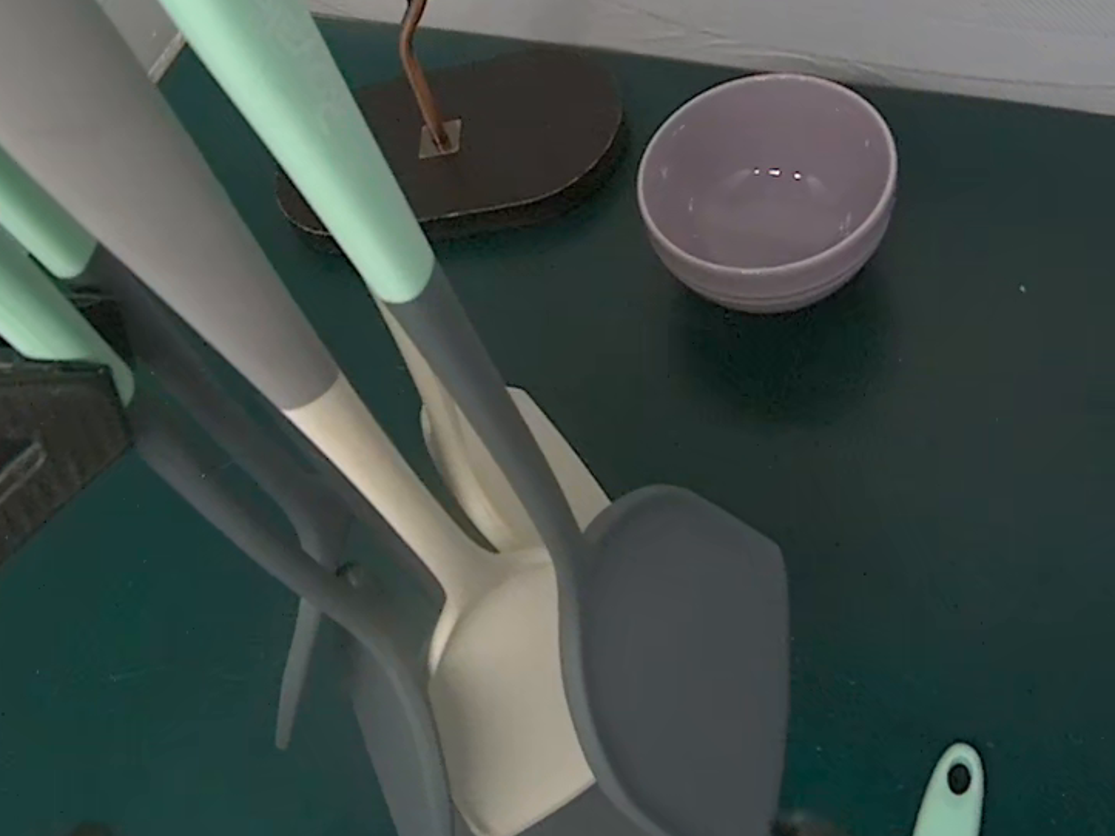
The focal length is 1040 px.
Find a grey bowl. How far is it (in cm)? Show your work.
Pixel: (771, 168)
Edge pixels: (639, 193), (895, 193)
Span in pixels = 895 − 639 = 256 px
Physical span ≈ 11.9 cm
Depth = focal length × physical span / span in pixels = 1040 × 11.9 / 256 = 48.3 cm
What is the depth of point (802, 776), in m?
0.40
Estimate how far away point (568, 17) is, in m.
0.67
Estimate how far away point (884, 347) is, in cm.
49.4
